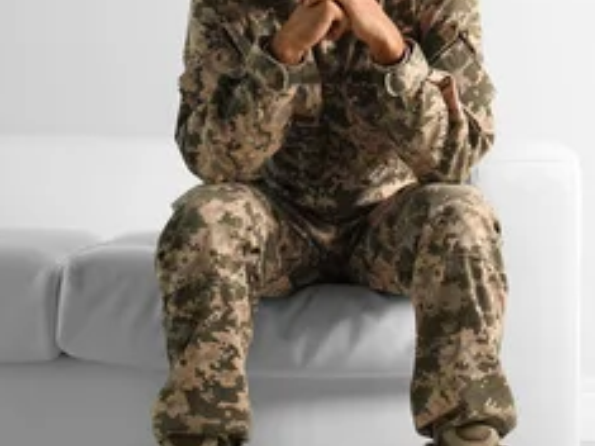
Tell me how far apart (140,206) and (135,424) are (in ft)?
2.34

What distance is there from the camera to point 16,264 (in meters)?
2.47

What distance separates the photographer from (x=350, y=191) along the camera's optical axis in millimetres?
2421

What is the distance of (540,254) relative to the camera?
2465 millimetres

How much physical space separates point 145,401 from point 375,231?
1.36 feet

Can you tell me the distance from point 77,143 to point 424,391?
1185mm

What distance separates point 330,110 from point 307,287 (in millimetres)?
247

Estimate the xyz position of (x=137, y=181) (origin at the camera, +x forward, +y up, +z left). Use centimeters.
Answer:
(313, 7, 28)

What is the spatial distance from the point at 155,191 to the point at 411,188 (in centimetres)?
88

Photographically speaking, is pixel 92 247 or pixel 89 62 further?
pixel 89 62

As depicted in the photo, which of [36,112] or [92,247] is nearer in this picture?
[92,247]

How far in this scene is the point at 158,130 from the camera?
348 centimetres

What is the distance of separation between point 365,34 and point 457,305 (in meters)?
0.36

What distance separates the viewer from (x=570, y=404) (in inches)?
97.7

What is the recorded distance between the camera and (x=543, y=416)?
248cm

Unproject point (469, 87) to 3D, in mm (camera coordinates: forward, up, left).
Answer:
(2311, 180, -229)

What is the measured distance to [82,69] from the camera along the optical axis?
348 centimetres

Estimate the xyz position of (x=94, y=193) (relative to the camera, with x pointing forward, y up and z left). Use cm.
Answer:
(312, 5, 36)

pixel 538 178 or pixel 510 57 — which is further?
pixel 510 57

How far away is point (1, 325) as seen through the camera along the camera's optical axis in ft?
8.03

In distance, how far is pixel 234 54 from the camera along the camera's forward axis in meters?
2.33
